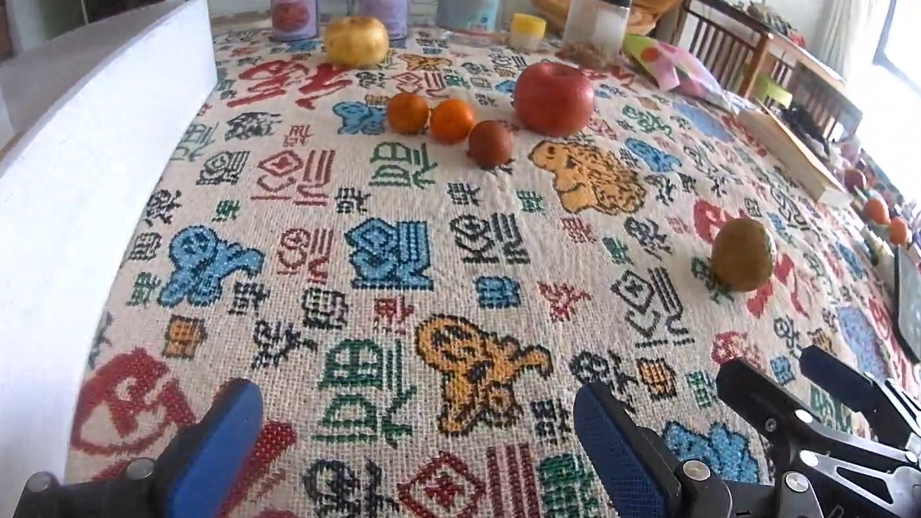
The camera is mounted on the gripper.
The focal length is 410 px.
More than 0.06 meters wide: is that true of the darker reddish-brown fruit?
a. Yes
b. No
b.
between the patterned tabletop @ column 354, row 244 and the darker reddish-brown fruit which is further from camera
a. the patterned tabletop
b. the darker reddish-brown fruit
b.
